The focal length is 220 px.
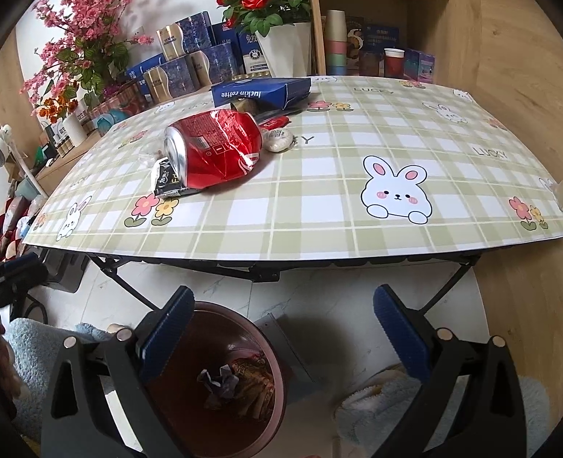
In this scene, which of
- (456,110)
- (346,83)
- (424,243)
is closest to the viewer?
(424,243)

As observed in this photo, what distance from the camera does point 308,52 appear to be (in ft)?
1.701

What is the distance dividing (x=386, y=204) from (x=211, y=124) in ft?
0.662

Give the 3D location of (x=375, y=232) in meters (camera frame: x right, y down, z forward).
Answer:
(0.075, 0.003, 0.168)

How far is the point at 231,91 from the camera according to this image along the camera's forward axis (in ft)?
1.010

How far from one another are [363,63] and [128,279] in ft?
3.917

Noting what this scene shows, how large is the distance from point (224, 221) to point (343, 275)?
55.9cm

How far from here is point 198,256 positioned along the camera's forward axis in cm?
17.7

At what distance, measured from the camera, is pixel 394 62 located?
478 mm

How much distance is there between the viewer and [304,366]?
1.702 ft

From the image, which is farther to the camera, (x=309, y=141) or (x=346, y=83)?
(x=346, y=83)

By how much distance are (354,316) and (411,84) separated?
675 millimetres

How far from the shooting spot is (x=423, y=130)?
26.7 cm

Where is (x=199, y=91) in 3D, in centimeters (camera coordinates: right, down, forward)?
(-31.8, -52.4, 70.1)

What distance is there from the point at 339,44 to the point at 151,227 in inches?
26.31

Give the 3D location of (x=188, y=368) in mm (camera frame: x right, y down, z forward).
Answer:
(-193, 289, 372)

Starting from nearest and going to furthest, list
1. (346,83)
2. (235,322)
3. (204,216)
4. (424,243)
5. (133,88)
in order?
(424,243) < (204,216) < (235,322) < (346,83) < (133,88)

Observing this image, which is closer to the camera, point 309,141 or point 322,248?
point 322,248

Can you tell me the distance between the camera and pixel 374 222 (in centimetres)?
17.4

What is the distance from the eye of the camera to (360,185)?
203mm

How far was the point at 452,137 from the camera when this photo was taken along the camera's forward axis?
0.252m

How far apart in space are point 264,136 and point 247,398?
47.7 centimetres

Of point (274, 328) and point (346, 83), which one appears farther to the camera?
point (274, 328)
